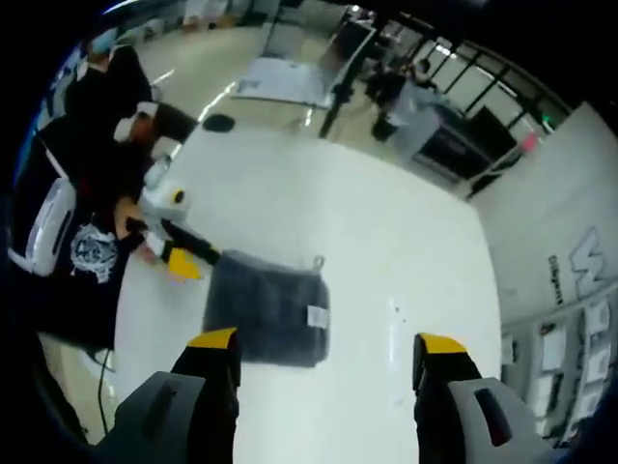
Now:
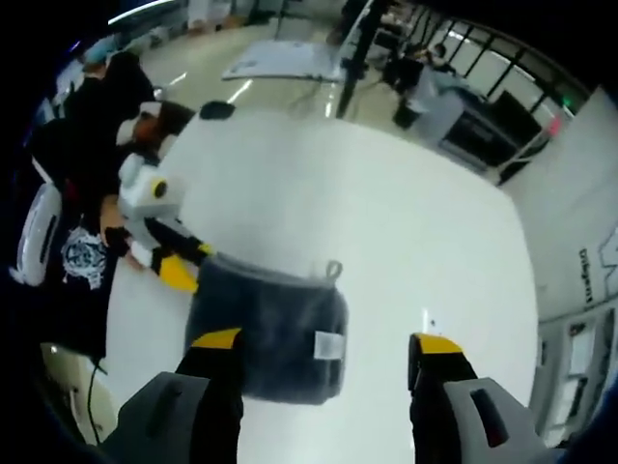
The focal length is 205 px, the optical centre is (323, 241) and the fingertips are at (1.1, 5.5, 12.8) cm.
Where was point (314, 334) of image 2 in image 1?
[306, 308]
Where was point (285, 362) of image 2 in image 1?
[282, 331]
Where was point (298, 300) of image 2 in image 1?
[293, 282]
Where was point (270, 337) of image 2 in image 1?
[270, 312]
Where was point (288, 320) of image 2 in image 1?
[285, 298]
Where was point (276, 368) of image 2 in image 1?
[275, 336]
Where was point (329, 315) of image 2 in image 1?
[316, 296]
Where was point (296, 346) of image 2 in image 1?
[291, 318]
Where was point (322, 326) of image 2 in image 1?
[311, 302]
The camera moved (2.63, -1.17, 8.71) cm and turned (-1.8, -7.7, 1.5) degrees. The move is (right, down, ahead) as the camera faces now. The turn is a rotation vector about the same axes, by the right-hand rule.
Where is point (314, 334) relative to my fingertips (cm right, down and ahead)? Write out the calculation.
Match in image 1: (306, 308)
Lens distortion: too large to triangulate
Depth by eye ≈ 20.5 cm
Right of the camera ≈ -1.0 cm
Down from the camera ≈ 10.1 cm
From the fingertips = (right, down, depth) - fingertips = (-1.0, 10.1, 20.5) - (1.1, 5.5, 12.8) = (-2.1, 4.6, 7.7) cm
Between the fingers? no
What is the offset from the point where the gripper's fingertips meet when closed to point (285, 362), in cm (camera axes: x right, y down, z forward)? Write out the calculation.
Match in image 1: (282, 331)
Lens distortion: too large to triangulate
Depth by eye ≈ 18.8 cm
Right of the camera ≈ -4.0 cm
Down from the camera ≈ 12.8 cm
From the fingertips = (right, down, depth) - fingertips = (-4.0, 12.8, 18.8) - (1.1, 5.5, 12.8) = (-5.1, 7.3, 6.0) cm
Between the fingers? no
